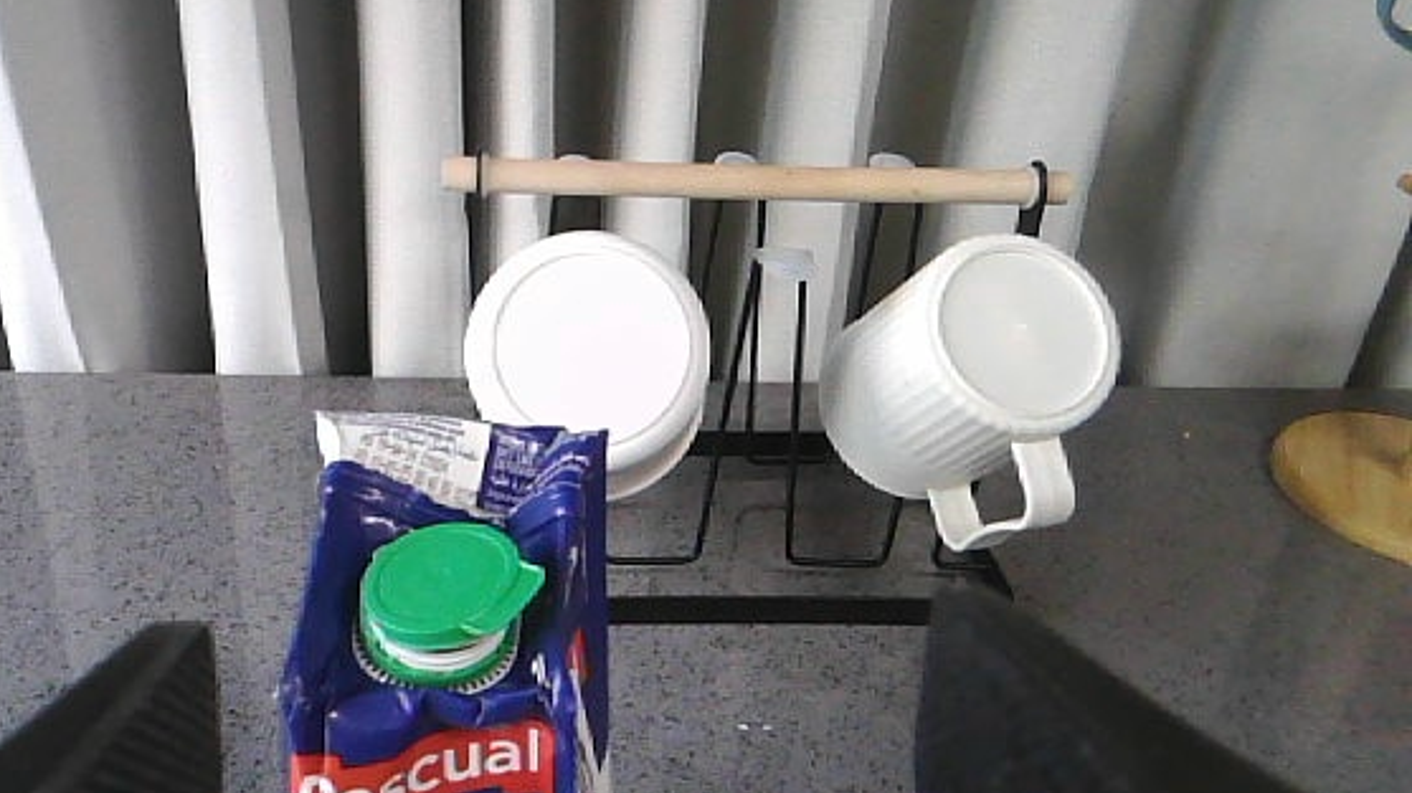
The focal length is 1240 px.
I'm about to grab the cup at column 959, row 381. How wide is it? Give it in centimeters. 11.1 centimeters
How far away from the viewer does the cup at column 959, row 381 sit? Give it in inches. 16.7 inches
